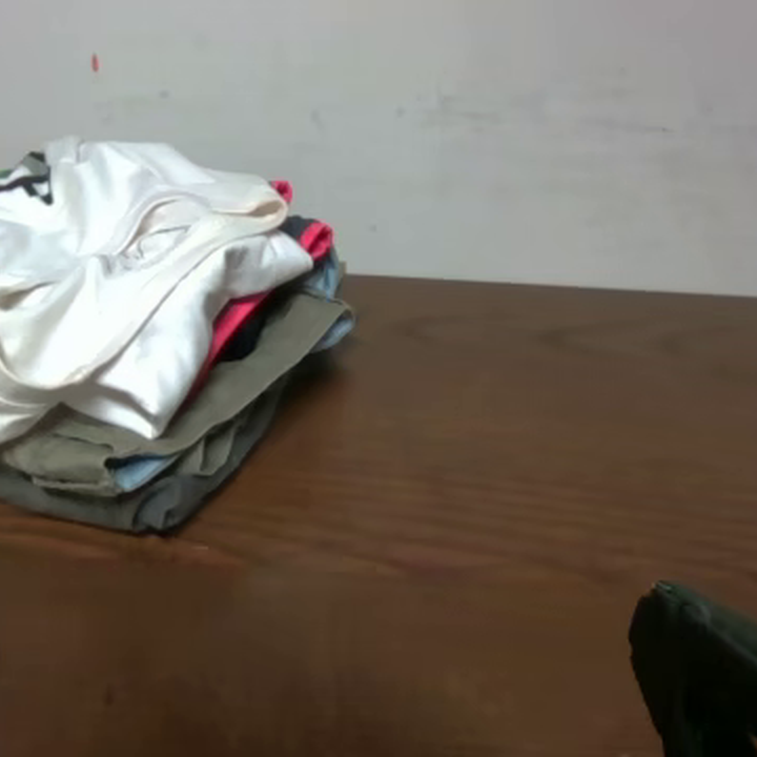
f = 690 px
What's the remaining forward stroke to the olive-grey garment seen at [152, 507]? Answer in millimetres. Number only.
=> 183
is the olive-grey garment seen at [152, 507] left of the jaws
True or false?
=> true
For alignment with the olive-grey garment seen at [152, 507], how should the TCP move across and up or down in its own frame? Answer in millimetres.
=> 74 left / 118 down
